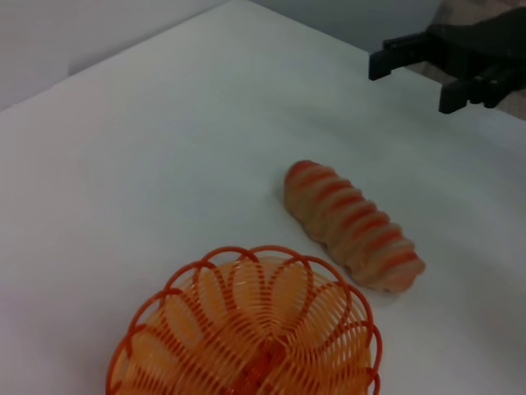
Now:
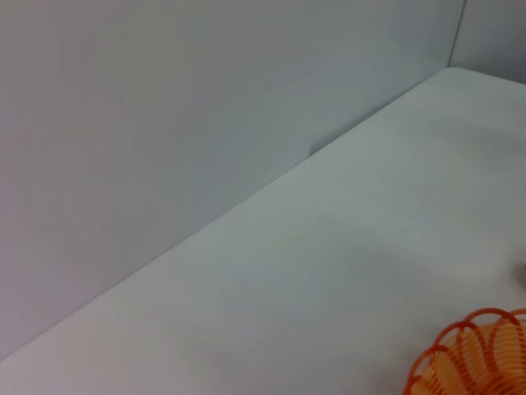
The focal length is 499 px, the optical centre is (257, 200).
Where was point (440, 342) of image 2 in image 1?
[172, 285]
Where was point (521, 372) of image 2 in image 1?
[260, 308]
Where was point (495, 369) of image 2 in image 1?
[233, 308]
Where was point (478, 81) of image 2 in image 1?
[263, 18]
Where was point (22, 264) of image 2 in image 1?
out of view
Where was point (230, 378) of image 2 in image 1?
out of view
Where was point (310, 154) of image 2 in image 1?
[69, 74]
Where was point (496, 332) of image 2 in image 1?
[236, 271]
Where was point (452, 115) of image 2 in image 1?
[233, 49]
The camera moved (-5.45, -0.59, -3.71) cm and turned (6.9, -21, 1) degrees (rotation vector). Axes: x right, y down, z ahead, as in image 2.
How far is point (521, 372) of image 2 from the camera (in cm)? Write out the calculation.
Same point in image 1: (260, 308)
Lens distortion: small
Corrected for the turn = (260, 308) rotated by (-6.9, 21, -1) degrees = (459, 383)
Disparity in x = 459 − 521 = -62 px
Pixels from centre = 459 − 257 = 202 px
Depth = (focal length × move right − pixels from centre × move ahead) / disparity = (499 × (-5.45) − 202 × (-3.71)) / (-62) = (-2719.55 − (-749.42)) / (-62) = -1970.13 / (-62) = 31.8 cm
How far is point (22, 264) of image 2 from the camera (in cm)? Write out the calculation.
Same point in image 1: out of view, so can't triangulate
Estimated depth ≈ 33.9 cm
